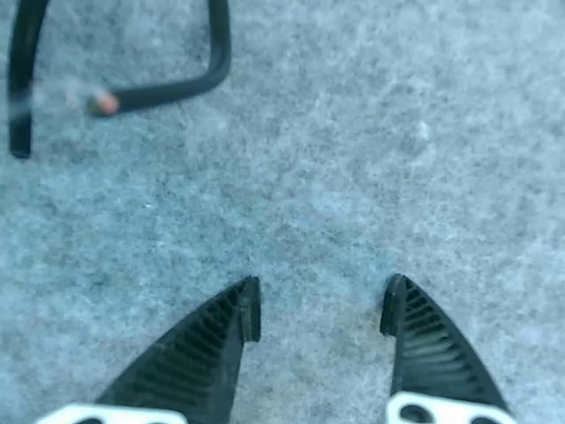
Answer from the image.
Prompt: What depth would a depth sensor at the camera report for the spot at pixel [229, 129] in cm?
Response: 11.7 cm

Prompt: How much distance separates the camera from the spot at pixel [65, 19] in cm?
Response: 11.1 cm

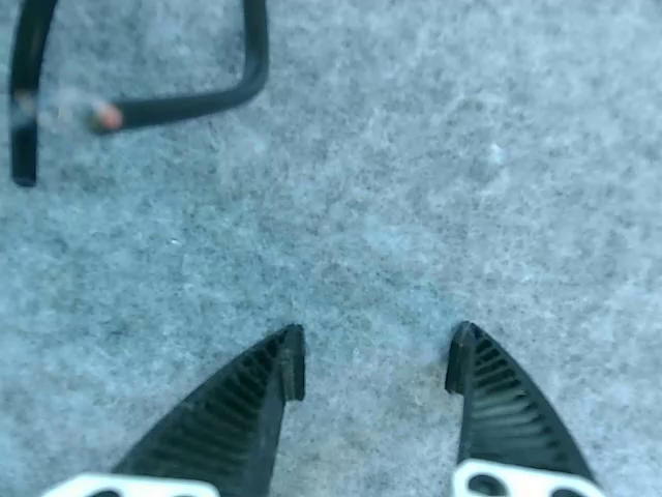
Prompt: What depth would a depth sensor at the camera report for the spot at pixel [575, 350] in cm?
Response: 11.9 cm

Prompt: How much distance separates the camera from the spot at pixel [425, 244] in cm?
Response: 11.4 cm

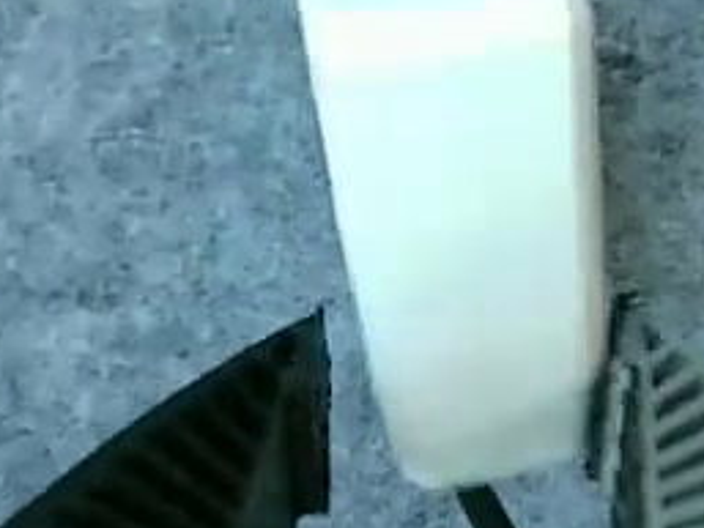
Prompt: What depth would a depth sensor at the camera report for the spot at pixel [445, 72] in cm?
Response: 9.3 cm

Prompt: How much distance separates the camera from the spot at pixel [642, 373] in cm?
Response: 11.1 cm

